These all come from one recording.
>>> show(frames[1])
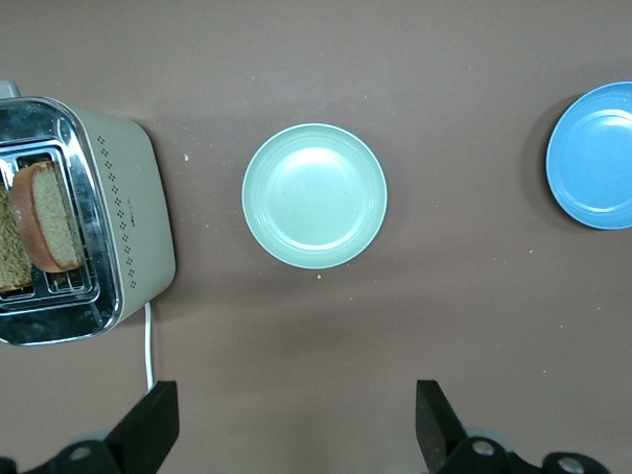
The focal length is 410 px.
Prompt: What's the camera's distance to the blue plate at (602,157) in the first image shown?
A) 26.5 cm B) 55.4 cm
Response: B) 55.4 cm

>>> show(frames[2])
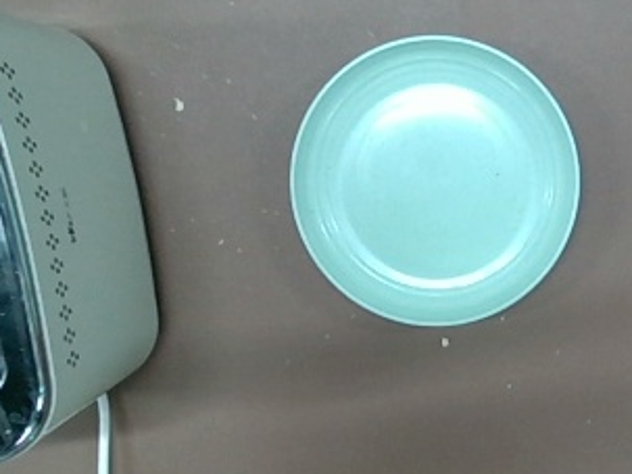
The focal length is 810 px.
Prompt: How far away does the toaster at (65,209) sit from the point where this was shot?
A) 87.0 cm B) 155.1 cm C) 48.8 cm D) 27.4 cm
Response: C) 48.8 cm

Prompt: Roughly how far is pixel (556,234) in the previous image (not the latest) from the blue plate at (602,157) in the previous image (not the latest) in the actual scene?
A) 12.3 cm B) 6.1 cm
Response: A) 12.3 cm

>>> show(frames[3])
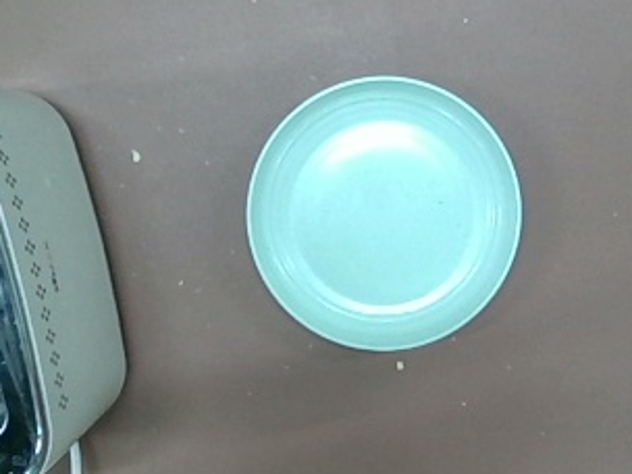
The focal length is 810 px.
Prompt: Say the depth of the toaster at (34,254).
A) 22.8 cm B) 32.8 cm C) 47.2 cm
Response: C) 47.2 cm

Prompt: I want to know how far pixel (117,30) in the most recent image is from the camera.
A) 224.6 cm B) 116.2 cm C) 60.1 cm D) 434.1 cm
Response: C) 60.1 cm

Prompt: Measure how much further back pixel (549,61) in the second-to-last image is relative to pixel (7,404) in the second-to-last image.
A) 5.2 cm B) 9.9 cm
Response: B) 9.9 cm

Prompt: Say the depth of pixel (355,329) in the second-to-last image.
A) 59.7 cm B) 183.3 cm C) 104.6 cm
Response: A) 59.7 cm

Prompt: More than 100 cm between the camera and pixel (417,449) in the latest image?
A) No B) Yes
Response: A) No

